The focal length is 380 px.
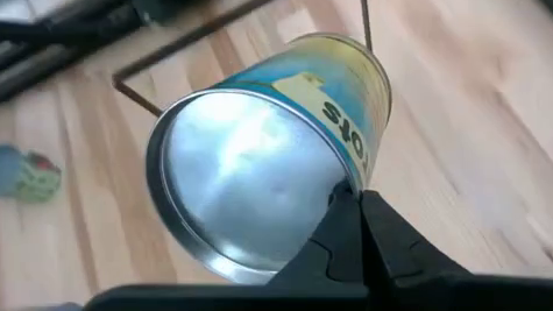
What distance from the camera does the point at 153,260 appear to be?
437 millimetres

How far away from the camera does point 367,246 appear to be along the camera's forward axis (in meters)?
0.078

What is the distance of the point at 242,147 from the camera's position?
0.129 m

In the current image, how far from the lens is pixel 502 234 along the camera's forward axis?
0.338 meters

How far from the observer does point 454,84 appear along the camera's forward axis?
0.393 m

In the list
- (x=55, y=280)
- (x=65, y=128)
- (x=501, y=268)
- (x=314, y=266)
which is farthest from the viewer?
(x=65, y=128)

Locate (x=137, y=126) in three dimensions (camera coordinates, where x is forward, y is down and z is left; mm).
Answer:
(499, -38, 175)

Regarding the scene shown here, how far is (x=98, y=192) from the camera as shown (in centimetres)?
48.6

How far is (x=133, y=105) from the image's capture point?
51.2cm

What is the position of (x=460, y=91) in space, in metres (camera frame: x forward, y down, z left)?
(0.388, -0.069, -0.199)

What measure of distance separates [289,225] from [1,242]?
0.516 m

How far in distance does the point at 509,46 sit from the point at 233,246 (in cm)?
39.6

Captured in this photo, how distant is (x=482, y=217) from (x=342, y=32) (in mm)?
263

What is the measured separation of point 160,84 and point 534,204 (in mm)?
456

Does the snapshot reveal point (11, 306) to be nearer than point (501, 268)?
No

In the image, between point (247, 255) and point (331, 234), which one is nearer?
point (331, 234)

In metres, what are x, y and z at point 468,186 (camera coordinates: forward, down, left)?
(0.359, 0.031, -0.191)

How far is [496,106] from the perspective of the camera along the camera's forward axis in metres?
0.373

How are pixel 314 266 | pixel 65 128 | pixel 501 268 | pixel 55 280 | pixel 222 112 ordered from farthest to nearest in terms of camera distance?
1. pixel 65 128
2. pixel 55 280
3. pixel 501 268
4. pixel 222 112
5. pixel 314 266

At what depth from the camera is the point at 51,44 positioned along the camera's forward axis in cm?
52.0

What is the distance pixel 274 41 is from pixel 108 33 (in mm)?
240

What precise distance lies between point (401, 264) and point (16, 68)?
672 millimetres

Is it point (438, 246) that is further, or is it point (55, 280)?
point (55, 280)
